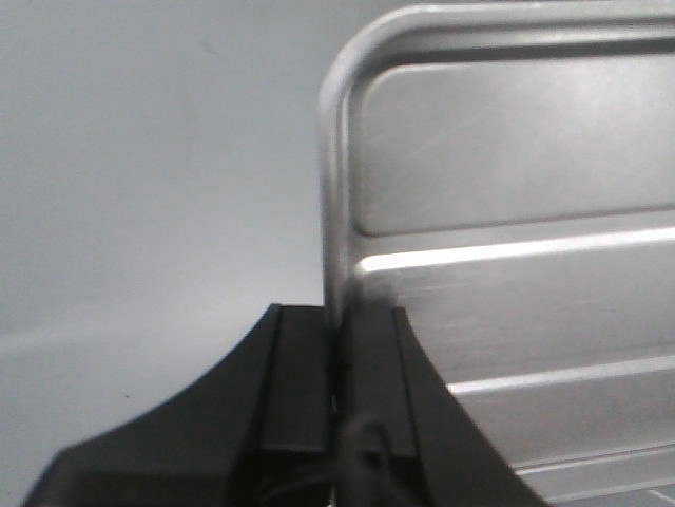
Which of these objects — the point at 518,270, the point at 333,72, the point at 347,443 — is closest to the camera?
the point at 347,443

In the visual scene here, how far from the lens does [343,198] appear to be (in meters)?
0.112

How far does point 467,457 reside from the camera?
0.067 m

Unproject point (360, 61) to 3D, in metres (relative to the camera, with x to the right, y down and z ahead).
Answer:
(0.007, -0.033, 0.103)

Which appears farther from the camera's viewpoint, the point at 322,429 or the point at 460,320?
the point at 460,320

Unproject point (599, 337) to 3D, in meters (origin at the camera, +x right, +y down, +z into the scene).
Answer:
(0.073, 0.029, 0.140)

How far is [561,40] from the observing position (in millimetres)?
107

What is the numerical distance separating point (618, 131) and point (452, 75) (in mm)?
42

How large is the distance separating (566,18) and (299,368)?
8.5cm

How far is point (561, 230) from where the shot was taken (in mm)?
126

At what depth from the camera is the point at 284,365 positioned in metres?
0.089

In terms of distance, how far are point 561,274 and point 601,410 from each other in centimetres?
5.1

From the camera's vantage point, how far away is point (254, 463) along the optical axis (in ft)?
0.231

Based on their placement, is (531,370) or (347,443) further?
(531,370)

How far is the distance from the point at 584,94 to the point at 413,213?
45mm

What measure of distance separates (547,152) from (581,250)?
28 millimetres

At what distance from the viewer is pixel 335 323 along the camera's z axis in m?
0.107

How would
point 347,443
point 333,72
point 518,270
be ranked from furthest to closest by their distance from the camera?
point 518,270, point 333,72, point 347,443

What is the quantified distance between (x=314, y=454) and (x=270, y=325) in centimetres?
3.2

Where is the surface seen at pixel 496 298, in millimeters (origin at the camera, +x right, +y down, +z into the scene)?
(43, 17, 131)

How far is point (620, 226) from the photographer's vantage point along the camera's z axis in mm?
127

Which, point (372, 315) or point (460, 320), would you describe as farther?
point (460, 320)

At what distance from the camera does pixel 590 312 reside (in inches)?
5.34
